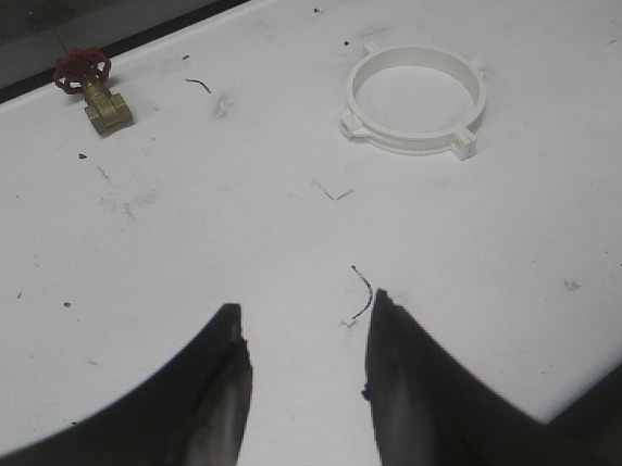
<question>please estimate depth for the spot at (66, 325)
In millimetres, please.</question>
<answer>Approximately 371 mm.</answer>
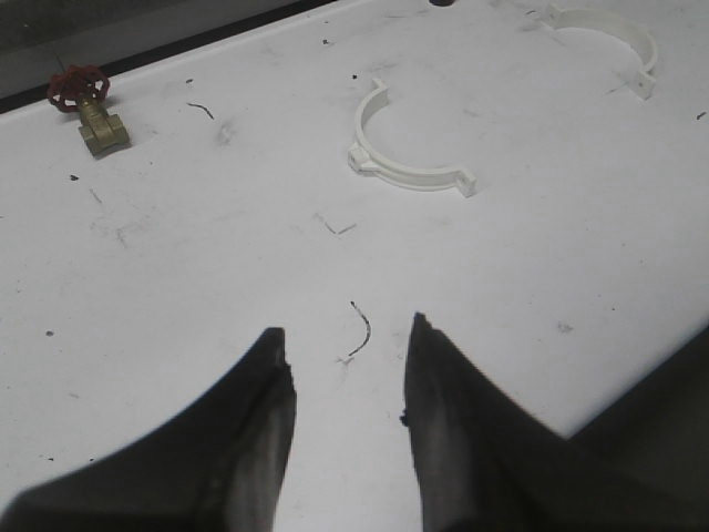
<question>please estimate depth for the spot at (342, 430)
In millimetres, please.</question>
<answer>Approximately 329 mm.</answer>
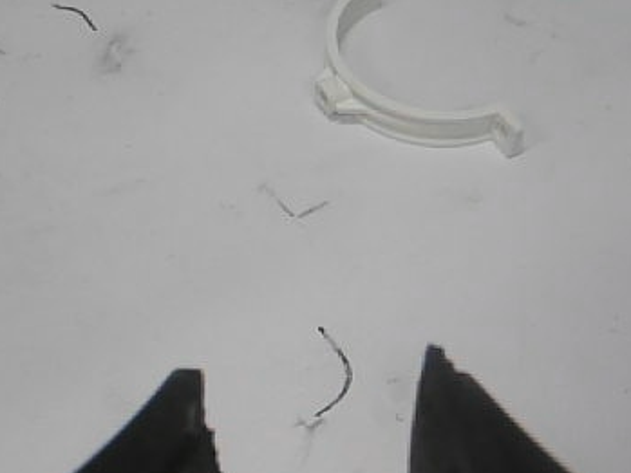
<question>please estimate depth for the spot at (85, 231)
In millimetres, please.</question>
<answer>Approximately 414 mm.</answer>
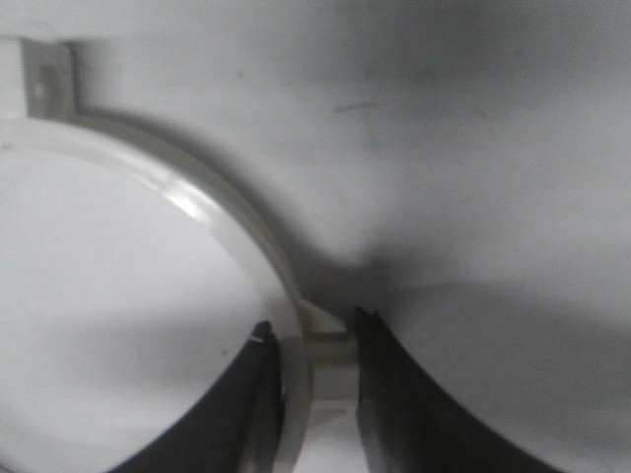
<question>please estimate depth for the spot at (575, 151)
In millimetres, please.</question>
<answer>Approximately 114 mm.</answer>
